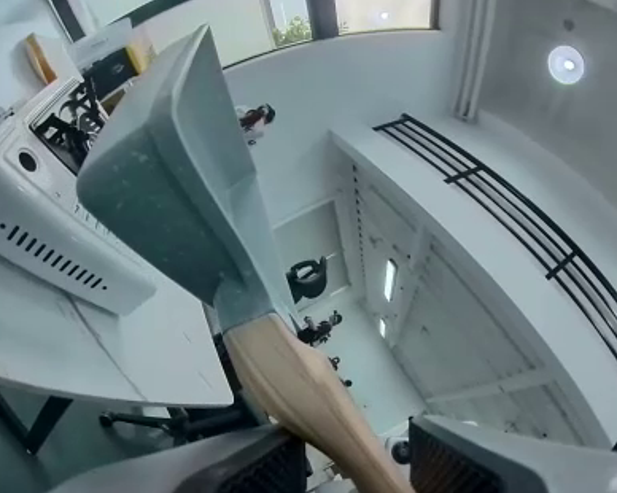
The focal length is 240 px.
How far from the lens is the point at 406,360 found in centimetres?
527.5

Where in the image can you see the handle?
[328, 425]

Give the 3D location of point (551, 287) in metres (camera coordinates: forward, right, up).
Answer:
(1.449, 2.102, -0.257)

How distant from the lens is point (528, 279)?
1552 millimetres

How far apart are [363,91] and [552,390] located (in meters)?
4.285

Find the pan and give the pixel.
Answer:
[177, 172]

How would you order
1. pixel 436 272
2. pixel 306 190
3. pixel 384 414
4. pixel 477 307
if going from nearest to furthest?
pixel 477 307, pixel 436 272, pixel 306 190, pixel 384 414

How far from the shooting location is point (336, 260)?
572.9 centimetres

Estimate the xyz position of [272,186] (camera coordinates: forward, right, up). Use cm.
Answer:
(377.2, -55.4, 92.1)

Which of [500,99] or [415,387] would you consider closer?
[500,99]

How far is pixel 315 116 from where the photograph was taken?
324.5cm

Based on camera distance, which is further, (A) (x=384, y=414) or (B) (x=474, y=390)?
(A) (x=384, y=414)

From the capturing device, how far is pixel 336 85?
301.5 cm

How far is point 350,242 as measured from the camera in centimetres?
530.0

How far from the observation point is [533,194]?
216.4cm

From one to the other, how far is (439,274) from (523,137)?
258.0 centimetres

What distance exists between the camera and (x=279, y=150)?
11.209 feet

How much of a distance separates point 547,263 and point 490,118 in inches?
111.45

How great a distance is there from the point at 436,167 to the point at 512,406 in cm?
325.2
